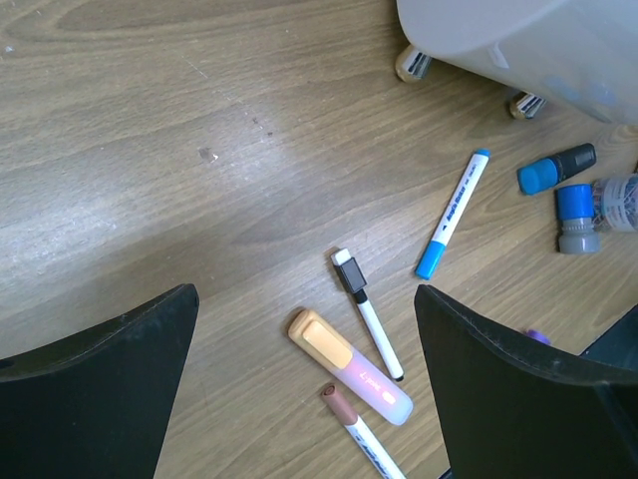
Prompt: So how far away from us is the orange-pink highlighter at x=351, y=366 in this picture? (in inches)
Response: roughly 10.5 inches

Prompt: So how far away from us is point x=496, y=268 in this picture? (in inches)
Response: roughly 13.6 inches

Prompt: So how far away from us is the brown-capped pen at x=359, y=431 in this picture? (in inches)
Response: roughly 10.9 inches

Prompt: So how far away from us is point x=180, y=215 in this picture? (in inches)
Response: roughly 9.2 inches

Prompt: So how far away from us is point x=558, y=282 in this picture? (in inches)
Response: roughly 15.1 inches

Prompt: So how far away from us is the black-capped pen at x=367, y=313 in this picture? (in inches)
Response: roughly 11.0 inches

